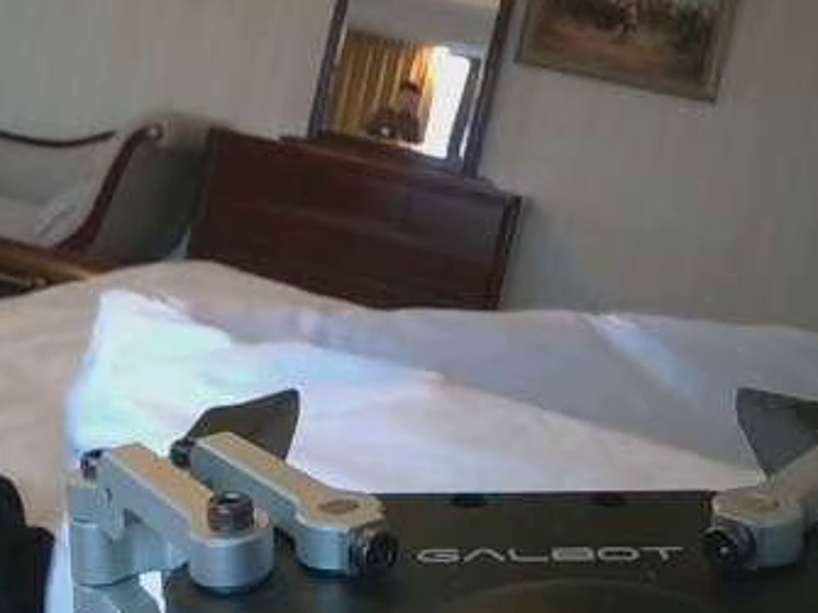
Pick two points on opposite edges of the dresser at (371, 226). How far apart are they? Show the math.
Real span ≈ 110.3 cm
Edge pixels: (201, 195), (508, 252)
Span in the image = sqrt((508 - 201)^2 + (252 - 195)^2) = 312 px
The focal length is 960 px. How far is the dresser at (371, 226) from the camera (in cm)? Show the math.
Distance = focal length * real span / span in the image = 960 * 110.3 / 312 = 339.4 cm
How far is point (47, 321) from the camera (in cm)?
128.9
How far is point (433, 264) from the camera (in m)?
3.286
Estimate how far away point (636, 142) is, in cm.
364.1
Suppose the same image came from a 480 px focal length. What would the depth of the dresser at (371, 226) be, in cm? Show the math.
Distance = focal length * real span / span in the image = 480 * 110.3 / 312 = 169.7 cm
